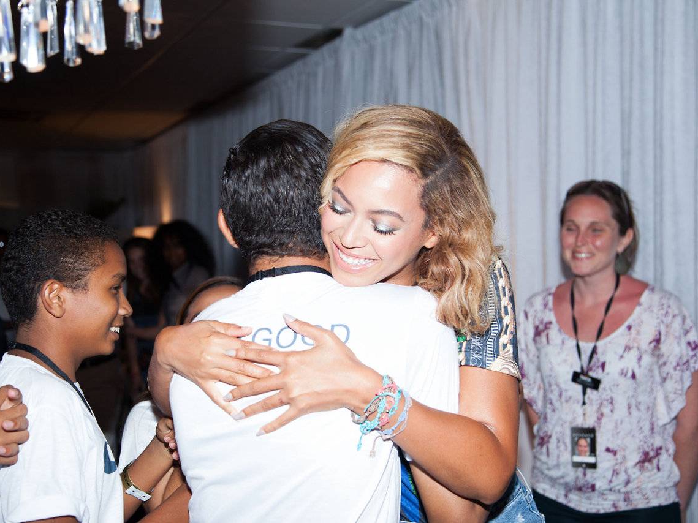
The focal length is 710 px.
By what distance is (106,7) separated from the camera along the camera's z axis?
4170 mm

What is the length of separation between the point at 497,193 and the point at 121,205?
28.5 feet

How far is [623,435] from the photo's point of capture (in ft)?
8.95

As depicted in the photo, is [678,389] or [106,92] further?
[106,92]

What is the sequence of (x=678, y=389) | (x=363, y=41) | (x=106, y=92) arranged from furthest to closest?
1. (x=106, y=92)
2. (x=363, y=41)
3. (x=678, y=389)

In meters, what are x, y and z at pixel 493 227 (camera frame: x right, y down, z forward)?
(0.33, -0.08, 1.61)

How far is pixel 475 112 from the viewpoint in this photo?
13.3 ft

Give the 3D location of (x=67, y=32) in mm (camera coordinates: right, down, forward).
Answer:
(-476, -387, 1200)

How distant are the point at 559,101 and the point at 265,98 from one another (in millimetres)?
3859

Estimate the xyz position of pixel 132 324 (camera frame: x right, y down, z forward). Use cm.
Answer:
(-163, 48, 534)

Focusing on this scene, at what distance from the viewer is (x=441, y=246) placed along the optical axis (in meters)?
1.58

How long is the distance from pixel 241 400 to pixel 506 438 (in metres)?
0.52

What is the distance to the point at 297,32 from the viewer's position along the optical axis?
5.15 metres

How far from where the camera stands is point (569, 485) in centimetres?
280

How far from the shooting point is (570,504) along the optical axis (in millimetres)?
2780

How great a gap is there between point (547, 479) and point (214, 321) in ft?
6.64

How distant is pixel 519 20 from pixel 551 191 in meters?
0.96

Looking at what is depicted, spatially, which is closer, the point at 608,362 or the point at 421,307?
the point at 421,307

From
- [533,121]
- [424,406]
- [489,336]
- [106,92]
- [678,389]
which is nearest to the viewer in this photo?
[424,406]

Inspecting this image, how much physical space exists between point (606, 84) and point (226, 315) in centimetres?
256

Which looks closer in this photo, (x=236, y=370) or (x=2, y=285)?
(x=236, y=370)

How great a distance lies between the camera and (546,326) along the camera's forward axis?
3.04m

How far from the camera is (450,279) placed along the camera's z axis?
60.3 inches
